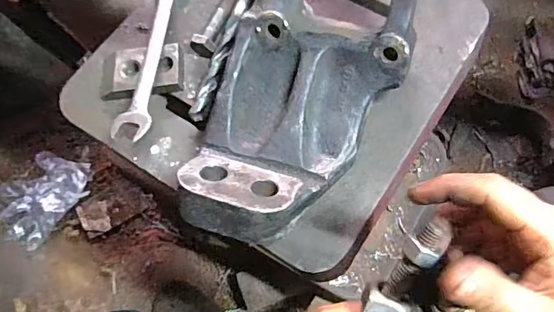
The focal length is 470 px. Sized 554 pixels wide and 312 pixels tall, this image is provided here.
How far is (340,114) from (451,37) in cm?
13.8

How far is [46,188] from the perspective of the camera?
3.968 feet

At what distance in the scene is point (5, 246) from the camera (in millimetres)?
1186

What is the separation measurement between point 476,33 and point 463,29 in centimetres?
1.2

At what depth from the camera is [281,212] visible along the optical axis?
1.081 feet

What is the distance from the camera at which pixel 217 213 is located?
0.337 m

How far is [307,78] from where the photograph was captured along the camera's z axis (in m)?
0.373

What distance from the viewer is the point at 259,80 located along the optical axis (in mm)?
398

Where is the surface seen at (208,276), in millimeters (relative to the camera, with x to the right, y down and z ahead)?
(-140, 259, 1058)

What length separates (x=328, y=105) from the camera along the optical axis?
378mm

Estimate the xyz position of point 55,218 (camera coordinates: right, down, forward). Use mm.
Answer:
(-493, 141, 1177)

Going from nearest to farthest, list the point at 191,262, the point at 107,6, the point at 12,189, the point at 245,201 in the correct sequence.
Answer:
the point at 245,201 → the point at 107,6 → the point at 191,262 → the point at 12,189

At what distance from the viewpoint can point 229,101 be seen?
38.4 cm

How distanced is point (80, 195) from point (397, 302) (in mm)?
1076

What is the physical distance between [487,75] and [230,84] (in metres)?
0.939

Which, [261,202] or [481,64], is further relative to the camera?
[481,64]

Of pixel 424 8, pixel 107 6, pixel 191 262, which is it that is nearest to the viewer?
pixel 424 8

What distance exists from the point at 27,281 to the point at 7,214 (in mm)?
169

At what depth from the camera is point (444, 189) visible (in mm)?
239

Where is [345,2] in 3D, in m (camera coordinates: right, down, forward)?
(0.068, -0.150, 0.449)

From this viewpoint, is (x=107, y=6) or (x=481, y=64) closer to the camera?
(x=107, y=6)

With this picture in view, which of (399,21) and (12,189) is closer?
(399,21)

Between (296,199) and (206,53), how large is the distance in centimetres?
18.2
